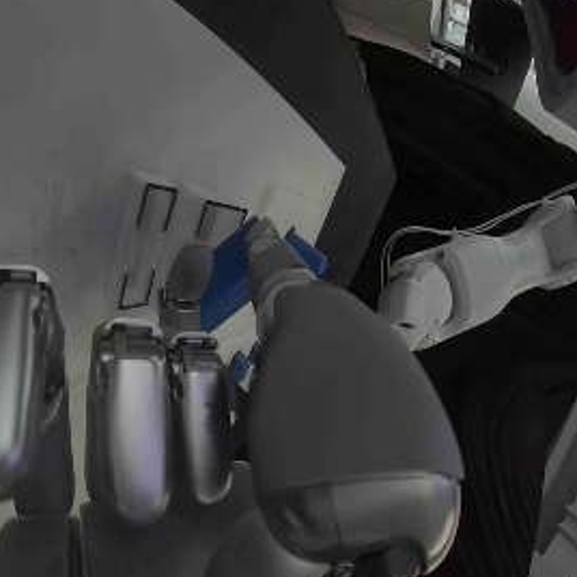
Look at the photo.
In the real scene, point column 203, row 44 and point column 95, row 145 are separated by 7 centimeters, point to point.
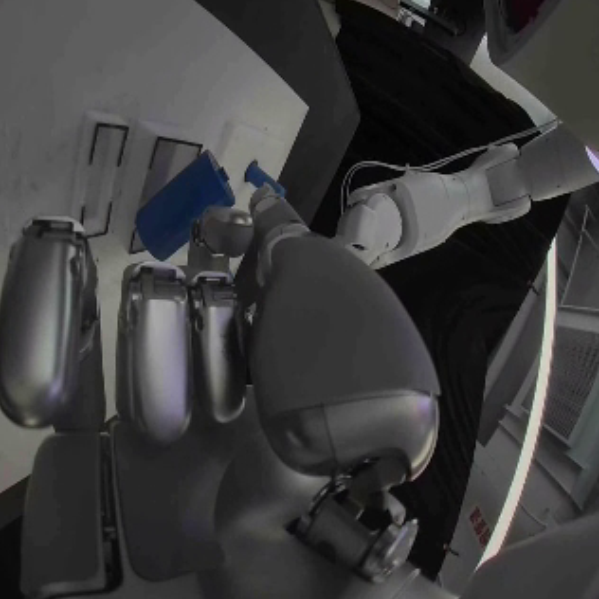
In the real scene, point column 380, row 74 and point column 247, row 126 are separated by 136 centimeters, point to point.
